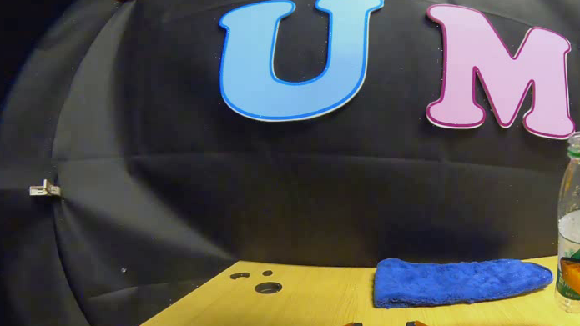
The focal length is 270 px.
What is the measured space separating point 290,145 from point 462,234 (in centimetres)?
38.2

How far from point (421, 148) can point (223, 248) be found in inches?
19.28

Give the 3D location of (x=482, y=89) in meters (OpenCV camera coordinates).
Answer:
(0.318, -0.164, 0.363)

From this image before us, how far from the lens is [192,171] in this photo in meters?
0.552

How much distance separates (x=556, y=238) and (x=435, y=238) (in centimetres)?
31.6

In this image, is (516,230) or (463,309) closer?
(463,309)

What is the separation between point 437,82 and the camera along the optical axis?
0.390 metres

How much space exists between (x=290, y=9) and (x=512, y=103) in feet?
1.524

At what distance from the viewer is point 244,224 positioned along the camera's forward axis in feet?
1.810

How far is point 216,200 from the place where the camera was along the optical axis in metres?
0.552

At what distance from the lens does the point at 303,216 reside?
50.7cm

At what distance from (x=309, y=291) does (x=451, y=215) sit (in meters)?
0.312

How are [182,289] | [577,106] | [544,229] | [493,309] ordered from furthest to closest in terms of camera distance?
[182,289] → [544,229] → [577,106] → [493,309]

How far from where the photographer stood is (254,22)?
0.467 metres

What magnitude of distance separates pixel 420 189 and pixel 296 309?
1.032 ft

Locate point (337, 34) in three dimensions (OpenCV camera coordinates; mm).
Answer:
(64, -264, 428)

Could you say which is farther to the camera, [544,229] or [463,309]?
[544,229]

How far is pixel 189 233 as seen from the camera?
590mm

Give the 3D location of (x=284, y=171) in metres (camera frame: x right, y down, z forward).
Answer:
(-0.011, 0.017, 0.492)

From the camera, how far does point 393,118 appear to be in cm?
41.7

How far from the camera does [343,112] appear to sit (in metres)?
0.438

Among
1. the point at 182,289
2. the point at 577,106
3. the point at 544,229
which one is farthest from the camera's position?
the point at 182,289

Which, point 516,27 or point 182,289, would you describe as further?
point 182,289
